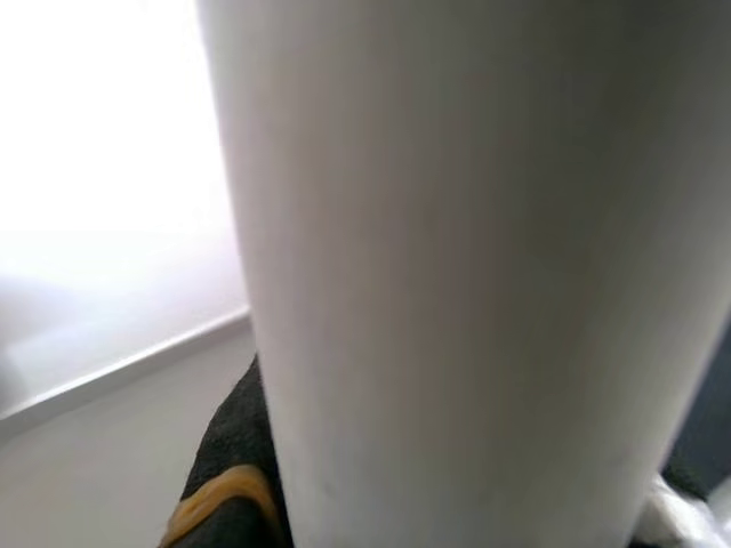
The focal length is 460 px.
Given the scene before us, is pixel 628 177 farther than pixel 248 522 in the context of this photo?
No

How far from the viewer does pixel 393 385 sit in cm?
5.3

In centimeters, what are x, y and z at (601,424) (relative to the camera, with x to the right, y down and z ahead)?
(2.7, 1.8, 5.3)

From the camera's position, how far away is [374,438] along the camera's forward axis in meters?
0.059

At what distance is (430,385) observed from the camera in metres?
0.051

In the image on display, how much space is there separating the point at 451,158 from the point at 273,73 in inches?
0.96

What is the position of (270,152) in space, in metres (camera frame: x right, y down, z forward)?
(-0.011, -0.013, 0.053)

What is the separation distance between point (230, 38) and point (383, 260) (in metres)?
0.033

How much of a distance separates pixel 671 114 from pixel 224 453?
7.0cm

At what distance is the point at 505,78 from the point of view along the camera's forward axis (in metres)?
0.040

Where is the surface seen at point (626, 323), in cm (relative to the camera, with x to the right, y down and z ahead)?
(2.7, 0.6, 4.8)

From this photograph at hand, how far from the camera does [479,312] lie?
46 mm

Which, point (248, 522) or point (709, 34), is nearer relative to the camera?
point (709, 34)

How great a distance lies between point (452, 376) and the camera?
0.050 metres

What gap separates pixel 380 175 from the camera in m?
0.049

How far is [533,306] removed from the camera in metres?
0.045

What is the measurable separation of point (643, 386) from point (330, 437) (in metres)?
0.039

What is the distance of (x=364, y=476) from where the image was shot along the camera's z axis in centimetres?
6.2

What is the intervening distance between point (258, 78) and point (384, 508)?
0.192 feet

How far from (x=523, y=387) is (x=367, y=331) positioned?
18mm
